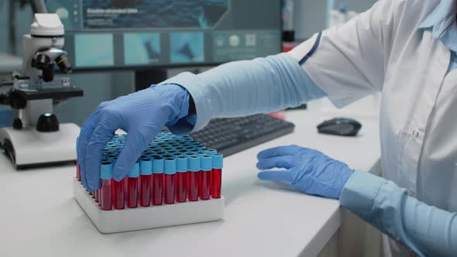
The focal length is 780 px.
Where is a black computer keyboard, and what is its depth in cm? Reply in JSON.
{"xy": [241, 132], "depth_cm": 170.3}
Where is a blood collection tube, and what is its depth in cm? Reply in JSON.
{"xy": [157, 181], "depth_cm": 124.8}
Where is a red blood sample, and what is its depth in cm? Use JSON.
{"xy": [145, 190], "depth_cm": 124.2}
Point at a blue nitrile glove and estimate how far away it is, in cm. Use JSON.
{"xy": [132, 121], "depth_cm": 127.6}
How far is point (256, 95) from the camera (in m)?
1.585
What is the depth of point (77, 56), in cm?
169.0
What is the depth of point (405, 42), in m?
1.550
